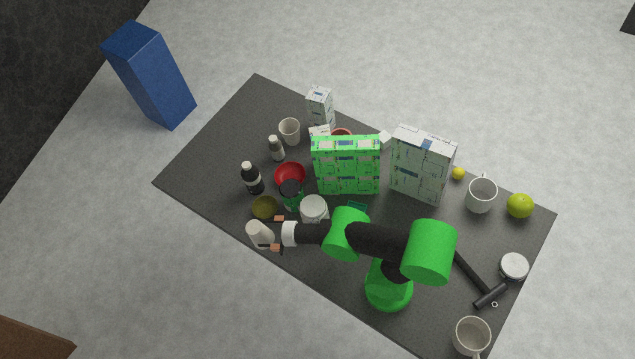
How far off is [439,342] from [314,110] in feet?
2.74

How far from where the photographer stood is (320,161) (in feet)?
4.61

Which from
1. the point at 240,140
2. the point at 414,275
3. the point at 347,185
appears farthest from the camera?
the point at 240,140

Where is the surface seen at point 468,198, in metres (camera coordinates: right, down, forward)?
(0.479, 0.061, 1.470)

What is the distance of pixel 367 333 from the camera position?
2.22 m

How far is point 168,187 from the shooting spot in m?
1.67

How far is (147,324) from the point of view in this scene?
2360mm

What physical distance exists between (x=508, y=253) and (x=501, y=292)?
12.2cm

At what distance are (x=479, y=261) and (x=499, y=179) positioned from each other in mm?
1287

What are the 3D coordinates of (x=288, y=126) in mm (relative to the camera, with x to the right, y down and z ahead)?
(-106, -194, 1699)

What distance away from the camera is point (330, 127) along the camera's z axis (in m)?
1.69

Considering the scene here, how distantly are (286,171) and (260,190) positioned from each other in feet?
0.39

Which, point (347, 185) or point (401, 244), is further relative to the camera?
point (347, 185)

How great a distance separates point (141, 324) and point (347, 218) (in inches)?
63.01

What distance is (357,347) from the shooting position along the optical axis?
2.19 meters

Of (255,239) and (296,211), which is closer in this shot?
(255,239)

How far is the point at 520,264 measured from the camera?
1.36 metres

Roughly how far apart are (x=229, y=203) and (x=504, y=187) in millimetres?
1620

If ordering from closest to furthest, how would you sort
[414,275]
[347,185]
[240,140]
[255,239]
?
[414,275], [255,239], [347,185], [240,140]

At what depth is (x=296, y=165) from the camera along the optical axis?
64.75 inches

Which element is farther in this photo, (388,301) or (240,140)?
(240,140)

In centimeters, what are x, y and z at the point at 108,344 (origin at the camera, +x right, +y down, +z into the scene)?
(-104.9, 83.1, 232.9)

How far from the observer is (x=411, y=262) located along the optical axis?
3.340ft
